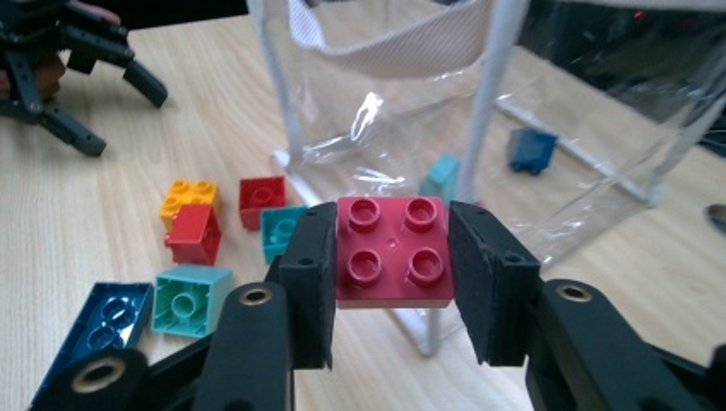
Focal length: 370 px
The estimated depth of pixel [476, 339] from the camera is 8.1 cm.
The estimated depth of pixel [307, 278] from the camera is 7.1 cm.
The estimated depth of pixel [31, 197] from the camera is 26.8 cm.
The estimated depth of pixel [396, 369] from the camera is 20.4 cm.
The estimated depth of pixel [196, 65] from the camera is 41.4 cm.
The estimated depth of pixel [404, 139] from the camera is 34.4 cm.
